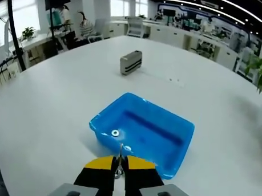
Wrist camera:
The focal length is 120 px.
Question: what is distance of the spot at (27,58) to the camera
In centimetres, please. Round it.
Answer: Roughly 133 cm from the viewpoint.

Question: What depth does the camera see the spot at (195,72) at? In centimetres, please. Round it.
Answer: About 52 cm.

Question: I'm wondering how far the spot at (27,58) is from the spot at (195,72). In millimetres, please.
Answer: 2201 mm or so.

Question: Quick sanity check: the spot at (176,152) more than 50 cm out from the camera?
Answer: no

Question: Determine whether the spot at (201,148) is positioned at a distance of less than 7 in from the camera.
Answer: no

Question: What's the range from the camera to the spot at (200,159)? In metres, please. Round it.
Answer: Depth: 0.20 m.

